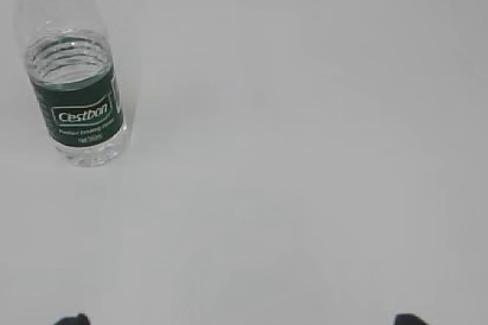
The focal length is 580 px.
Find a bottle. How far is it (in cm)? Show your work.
Location: (61, 32)
Opposite edges: (25, 67), (108, 42)
Size in the image = √((108 − 25)² + (67 − 42)²) = 87 px
Physical size ≈ 5.4 cm
Depth = focal length × physical size / size in the image = 580 × 5.4 / 87 = 36.0 cm
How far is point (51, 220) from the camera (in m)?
0.398
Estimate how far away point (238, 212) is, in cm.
39.9
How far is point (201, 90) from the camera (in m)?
0.477
